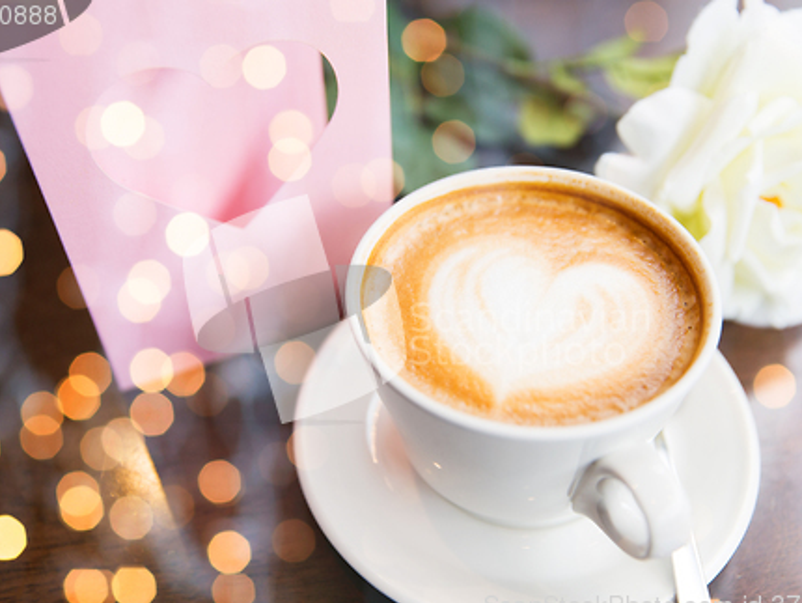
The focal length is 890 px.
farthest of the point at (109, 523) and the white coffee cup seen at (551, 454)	the point at (109, 523)
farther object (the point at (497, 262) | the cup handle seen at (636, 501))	the point at (497, 262)
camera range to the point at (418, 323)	9.7in
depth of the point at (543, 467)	8.5in
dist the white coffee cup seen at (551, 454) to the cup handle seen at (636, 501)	0.9in
